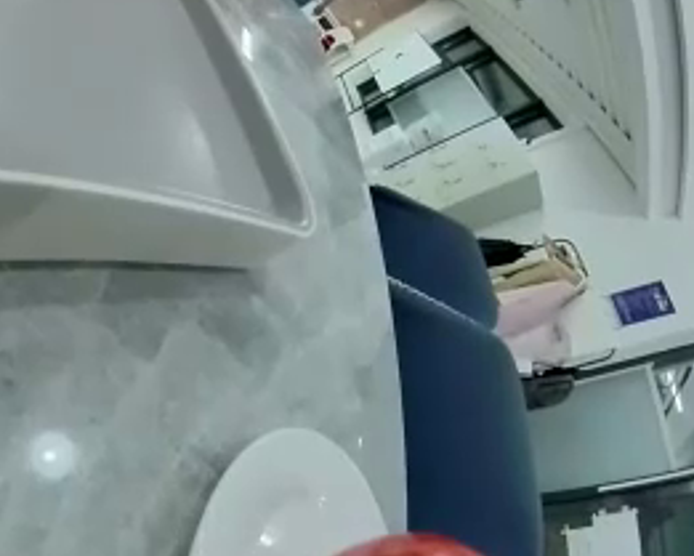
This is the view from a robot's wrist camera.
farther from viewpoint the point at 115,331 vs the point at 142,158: the point at 142,158
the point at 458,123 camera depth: 4.88 metres
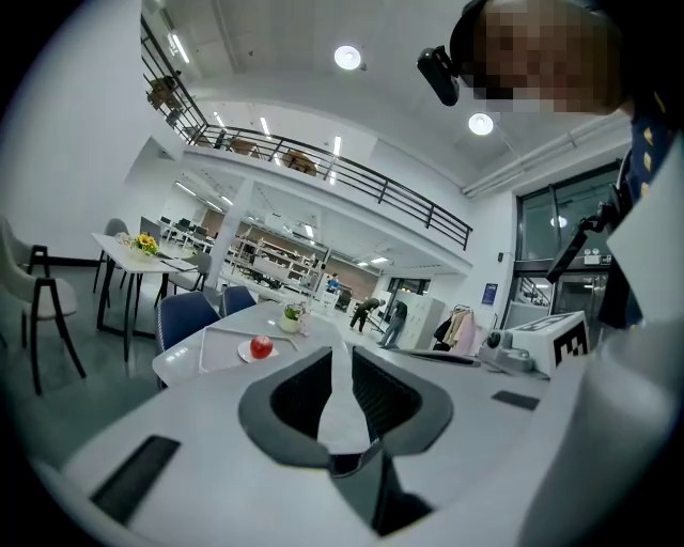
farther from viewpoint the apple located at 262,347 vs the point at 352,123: the point at 352,123
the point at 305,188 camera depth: 2.94 metres
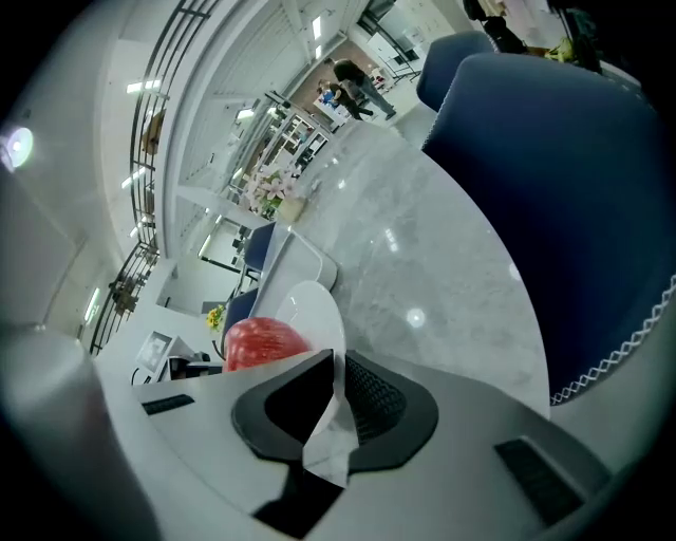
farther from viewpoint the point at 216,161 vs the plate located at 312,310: the point at 216,161
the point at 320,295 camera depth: 0.14 metres
